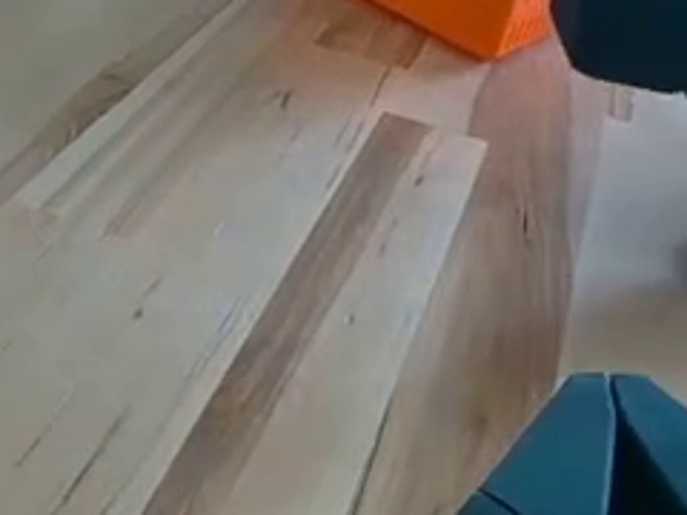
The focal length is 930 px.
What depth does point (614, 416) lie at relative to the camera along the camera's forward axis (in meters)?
0.089

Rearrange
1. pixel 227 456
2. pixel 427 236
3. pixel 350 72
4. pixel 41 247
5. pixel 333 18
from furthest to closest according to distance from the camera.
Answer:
1. pixel 333 18
2. pixel 350 72
3. pixel 427 236
4. pixel 41 247
5. pixel 227 456

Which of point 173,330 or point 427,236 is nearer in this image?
point 173,330

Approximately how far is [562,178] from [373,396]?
0.459 ft

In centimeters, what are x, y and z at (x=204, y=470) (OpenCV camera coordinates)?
(-3.2, 5.1, 23.5)

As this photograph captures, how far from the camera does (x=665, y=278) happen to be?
31.2cm

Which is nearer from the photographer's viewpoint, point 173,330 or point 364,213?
point 173,330

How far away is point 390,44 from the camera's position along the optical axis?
16.68 inches

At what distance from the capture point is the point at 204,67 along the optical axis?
0.386 m

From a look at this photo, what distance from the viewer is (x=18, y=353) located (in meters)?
0.260

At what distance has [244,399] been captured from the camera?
10.01 inches

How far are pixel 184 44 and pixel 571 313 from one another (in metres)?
0.201

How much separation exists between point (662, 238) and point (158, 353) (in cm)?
18.2

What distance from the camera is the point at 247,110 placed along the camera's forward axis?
0.365 meters

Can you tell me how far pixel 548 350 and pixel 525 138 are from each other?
122 millimetres

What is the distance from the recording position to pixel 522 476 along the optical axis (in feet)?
0.252

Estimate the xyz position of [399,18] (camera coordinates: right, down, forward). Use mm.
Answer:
(28, -114, 446)

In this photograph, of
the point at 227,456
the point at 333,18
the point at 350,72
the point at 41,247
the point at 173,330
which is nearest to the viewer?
the point at 227,456

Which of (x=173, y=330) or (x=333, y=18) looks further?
(x=333, y=18)

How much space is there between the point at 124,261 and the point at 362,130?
0.372ft

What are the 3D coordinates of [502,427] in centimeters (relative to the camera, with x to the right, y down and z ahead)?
(4.4, 4.7, 25.3)

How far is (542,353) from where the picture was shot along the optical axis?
27.8 centimetres
